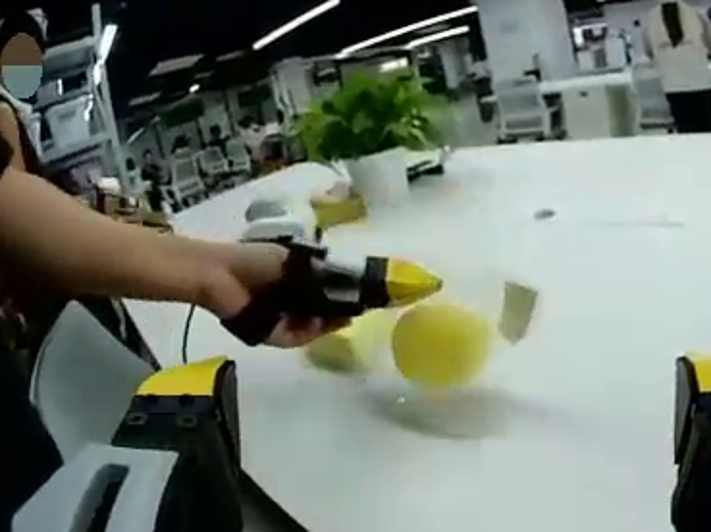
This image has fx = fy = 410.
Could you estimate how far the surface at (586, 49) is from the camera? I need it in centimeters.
428
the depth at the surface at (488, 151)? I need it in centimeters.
121
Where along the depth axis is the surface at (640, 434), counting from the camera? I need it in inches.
9
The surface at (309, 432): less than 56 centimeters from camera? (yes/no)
yes
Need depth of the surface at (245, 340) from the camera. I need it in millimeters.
342
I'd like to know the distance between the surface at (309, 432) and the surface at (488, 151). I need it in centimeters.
110
